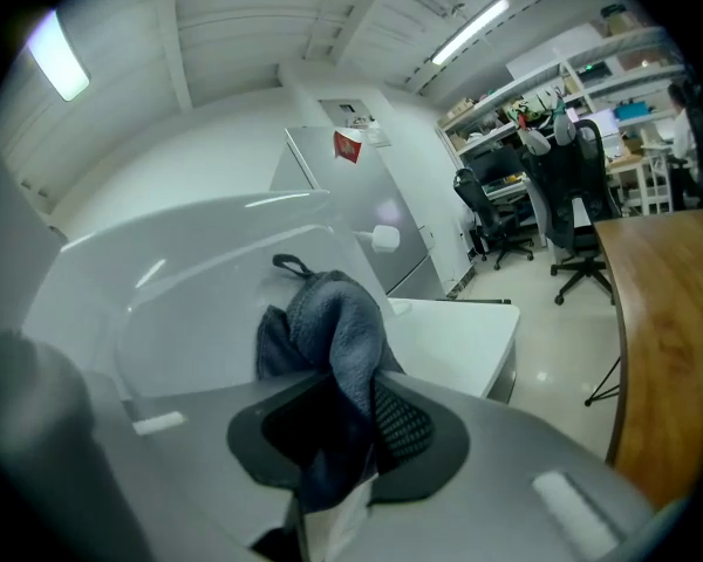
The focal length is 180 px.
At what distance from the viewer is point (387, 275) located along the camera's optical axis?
0.78m

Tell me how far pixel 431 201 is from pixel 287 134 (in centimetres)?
140.6

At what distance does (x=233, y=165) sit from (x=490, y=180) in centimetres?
287.9

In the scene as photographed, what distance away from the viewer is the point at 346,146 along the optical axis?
71.8 cm

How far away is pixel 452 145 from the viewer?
6.596 ft

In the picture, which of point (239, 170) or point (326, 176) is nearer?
point (326, 176)

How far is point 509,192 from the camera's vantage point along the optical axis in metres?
1.44

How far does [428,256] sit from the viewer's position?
3.278 ft

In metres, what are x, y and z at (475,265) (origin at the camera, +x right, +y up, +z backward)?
(1.551, 0.201, -1.938)

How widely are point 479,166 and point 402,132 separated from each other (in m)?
1.28

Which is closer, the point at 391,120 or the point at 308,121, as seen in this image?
the point at 308,121

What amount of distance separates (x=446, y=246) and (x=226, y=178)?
6.419 feet

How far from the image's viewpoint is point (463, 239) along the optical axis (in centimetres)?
203.3

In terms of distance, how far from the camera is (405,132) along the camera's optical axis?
1.46m

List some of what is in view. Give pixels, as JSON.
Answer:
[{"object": "cloth", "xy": [333, 324]}]

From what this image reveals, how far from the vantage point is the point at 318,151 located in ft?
2.16

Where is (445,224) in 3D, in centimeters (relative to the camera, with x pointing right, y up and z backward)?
(94.6, 57.4, -160.0)

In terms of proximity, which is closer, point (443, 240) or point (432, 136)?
point (443, 240)
